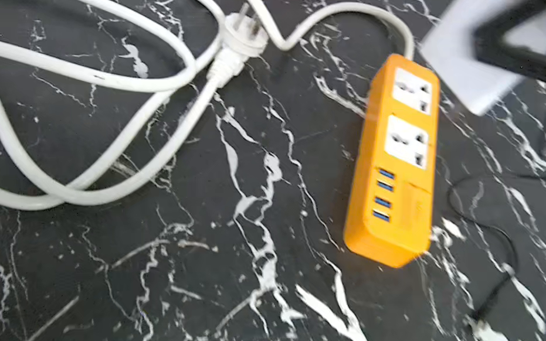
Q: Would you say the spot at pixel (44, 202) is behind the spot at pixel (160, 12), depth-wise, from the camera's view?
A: No.
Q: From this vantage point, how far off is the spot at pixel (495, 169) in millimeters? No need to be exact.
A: 329 millimeters.
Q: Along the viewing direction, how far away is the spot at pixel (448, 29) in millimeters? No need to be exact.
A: 182 millimeters.
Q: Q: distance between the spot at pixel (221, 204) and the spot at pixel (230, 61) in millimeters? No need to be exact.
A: 98 millimeters.
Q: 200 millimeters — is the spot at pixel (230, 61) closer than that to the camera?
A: No.
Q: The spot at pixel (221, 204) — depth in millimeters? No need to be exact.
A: 255 millimeters.
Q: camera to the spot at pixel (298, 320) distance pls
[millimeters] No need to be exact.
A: 233 millimeters.
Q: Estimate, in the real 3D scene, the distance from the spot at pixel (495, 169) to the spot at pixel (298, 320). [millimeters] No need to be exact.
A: 224 millimeters.
